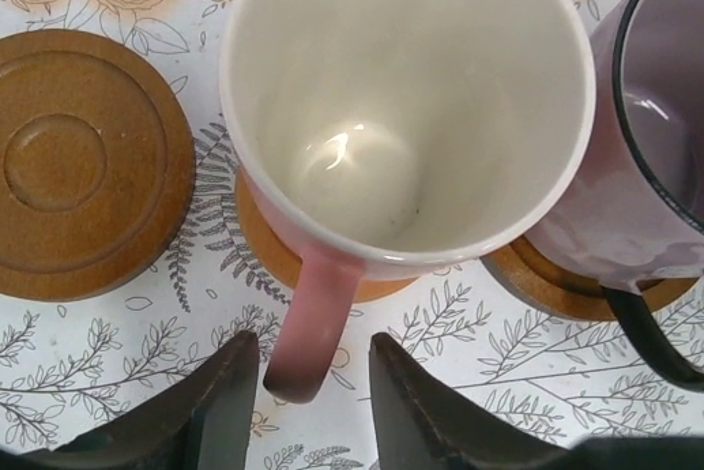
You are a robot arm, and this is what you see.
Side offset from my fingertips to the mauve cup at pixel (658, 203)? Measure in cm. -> right 8.5
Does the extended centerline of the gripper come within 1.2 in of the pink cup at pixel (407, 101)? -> No
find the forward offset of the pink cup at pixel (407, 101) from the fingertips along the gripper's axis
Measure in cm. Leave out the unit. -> 7.4
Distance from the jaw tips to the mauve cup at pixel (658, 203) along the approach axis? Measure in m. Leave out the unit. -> 0.014
